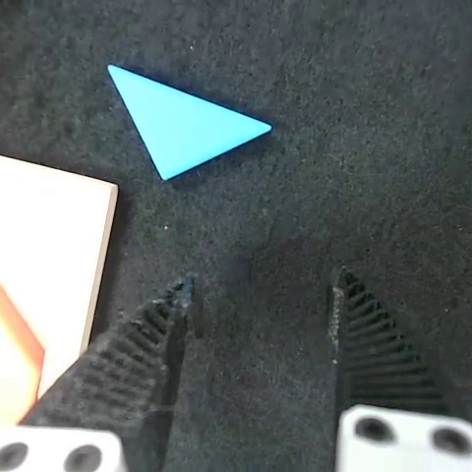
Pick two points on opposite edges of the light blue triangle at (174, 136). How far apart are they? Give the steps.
Real size ~ 2.4 cm
Endpoints: (160, 175), (190, 94)
Size in the image = sqrt((190 - 160)**2 + (175 - 94)**2) = 86 px
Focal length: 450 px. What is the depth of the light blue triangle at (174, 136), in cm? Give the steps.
Distance = focal length * real size / size in the image = 450 * 2.4 / 86 = 12.6 cm
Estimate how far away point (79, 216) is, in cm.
13.2
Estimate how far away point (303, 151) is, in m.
0.136
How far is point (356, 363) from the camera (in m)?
0.094
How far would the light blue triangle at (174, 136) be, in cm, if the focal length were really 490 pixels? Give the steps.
Distance = focal length * real size / size in the image = 490 * 2.4 / 86 = 13.7 cm
